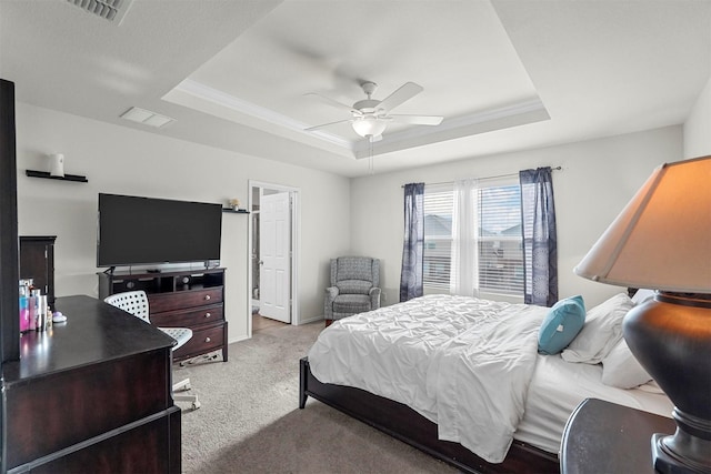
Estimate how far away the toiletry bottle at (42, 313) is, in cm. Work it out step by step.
Edges: (42, 295), (42, 329)
Actual size ≈ 16.6 cm
Size in the image = 329 − 295 = 34 px
Focal length ≈ 330 px
Distance from the camera = focal length × actual size ÷ size in the image = 330 × 16.6 ÷ 34 = 161.1 cm
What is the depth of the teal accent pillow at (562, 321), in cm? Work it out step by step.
Edges: (580, 295), (544, 355)
Actual size ≈ 43.4 cm
Size in the image = √((580 − 544)² + (355 − 295)²) = 70 px
Distance from the camera = focal length × actual size ÷ size in the image = 330 × 43.4 ÷ 70 = 204.6 cm
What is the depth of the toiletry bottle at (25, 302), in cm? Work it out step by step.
Edges: (25, 279), (24, 331)
Actual size ≈ 24.4 cm
Size in the image = √((25 − 24)² + (331 − 279)²) = 52 px
Distance from the camera = focal length × actual size ÷ size in the image = 330 × 24.4 ÷ 52 = 154.8 cm
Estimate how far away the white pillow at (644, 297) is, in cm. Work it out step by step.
Edges: (633, 303), (654, 291)
Actual size ≈ 18.0 cm
Size in the image = √((654 − 633)² + (303 − 291)²) = 24 px
Distance from the camera = focal length × actual size ÷ size in the image = 330 × 18.0 ÷ 24 = 247.5 cm
